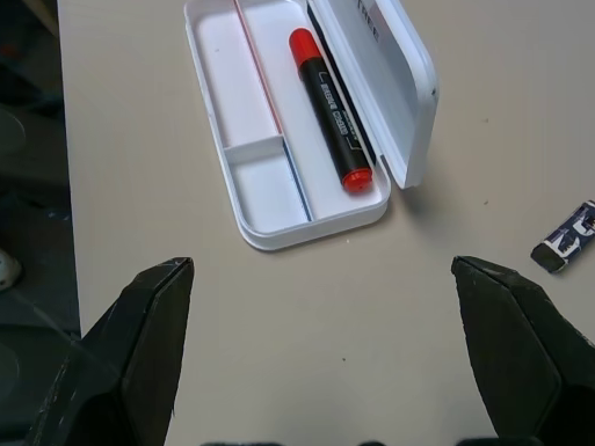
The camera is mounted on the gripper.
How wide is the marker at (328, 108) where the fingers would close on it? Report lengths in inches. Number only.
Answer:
0.7
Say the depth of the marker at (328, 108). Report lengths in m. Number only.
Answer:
0.269
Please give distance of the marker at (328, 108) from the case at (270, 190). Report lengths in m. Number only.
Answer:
0.060
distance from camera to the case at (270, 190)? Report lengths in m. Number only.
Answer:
0.263
